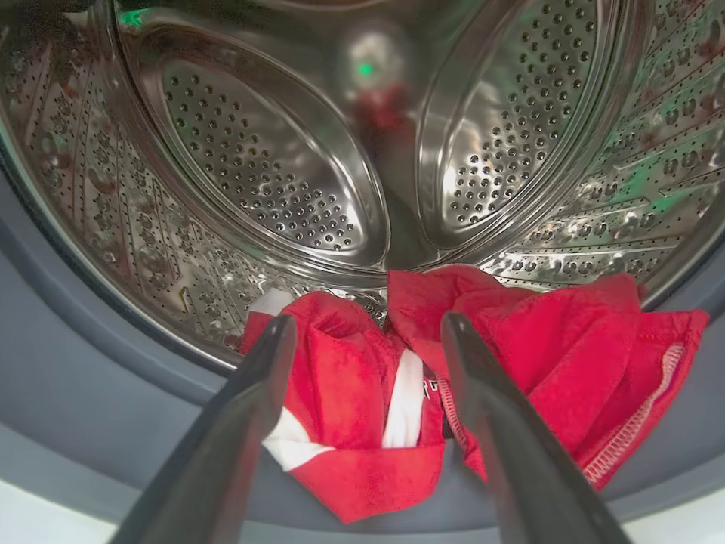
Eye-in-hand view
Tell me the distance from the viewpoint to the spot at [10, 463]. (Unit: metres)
0.125
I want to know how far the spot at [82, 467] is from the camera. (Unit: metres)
0.139
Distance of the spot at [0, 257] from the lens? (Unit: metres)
0.153
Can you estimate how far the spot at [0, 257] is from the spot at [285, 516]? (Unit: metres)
0.171
